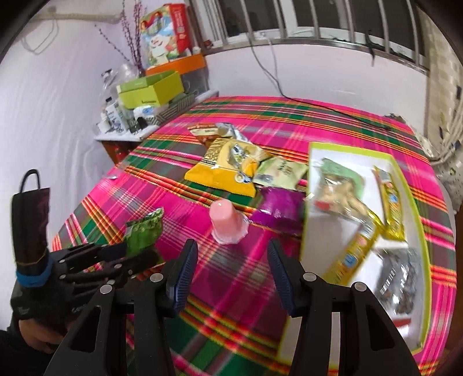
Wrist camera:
### Facing the same way as the lens, would the green biscuit bag at (339, 185) be off to your right or left?
Right.

### In a swap of the orange-brown packet at (207, 132) and the pale green packet at (279, 172), is the pale green packet at (279, 172)'s trip across the image toward the left or right?
Left.

